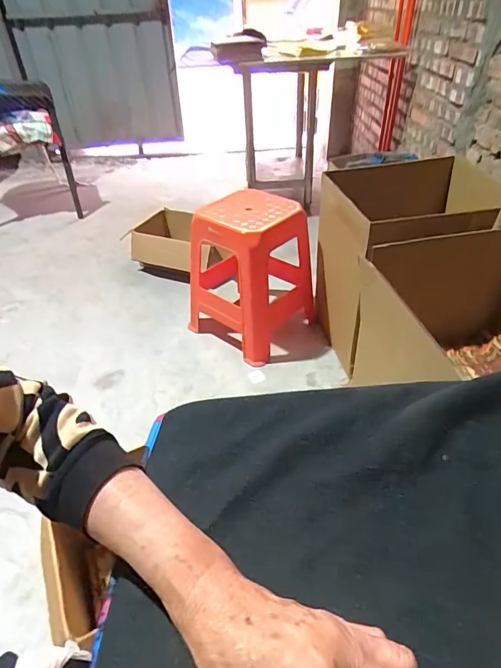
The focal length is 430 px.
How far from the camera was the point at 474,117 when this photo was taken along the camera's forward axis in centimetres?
136.3

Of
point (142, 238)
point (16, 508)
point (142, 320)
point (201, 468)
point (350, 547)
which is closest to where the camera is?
point (350, 547)

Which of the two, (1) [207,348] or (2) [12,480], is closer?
(2) [12,480]

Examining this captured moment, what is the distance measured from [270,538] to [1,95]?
2.50 meters

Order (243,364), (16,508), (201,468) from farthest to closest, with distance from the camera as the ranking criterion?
(243,364), (16,508), (201,468)

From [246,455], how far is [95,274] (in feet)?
5.49

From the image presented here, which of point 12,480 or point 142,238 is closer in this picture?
point 12,480

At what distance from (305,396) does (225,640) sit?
24.7 cm

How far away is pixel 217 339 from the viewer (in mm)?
1607

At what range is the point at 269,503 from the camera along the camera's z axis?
359mm

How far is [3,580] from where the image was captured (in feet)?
3.19

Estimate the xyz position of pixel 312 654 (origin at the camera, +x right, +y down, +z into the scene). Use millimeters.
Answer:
(33, 171, 228)

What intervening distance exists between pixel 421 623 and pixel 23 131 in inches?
96.73

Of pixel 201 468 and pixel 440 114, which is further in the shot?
pixel 440 114

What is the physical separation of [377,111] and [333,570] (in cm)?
253.5

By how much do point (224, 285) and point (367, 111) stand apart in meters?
1.55

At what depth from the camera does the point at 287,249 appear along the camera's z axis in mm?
2119

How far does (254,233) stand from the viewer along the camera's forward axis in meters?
1.26

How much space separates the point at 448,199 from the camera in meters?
1.40

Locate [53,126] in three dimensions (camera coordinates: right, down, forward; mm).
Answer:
(-1007, -1060, 2175)

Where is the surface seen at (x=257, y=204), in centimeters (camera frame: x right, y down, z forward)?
(2.4, -41.4, 135.8)

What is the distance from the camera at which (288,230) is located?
4.276 ft

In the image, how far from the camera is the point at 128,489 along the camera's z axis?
0.31 m
